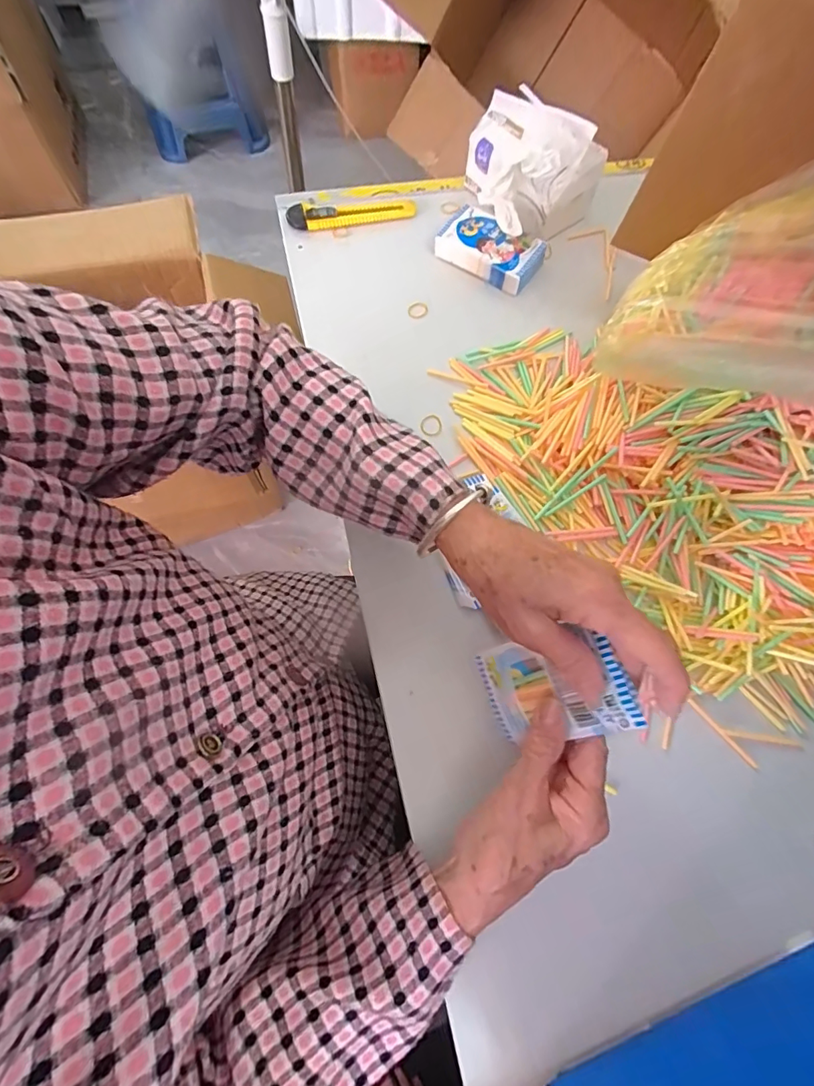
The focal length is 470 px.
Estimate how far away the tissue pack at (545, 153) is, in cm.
50.9
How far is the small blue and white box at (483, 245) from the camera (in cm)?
51.7
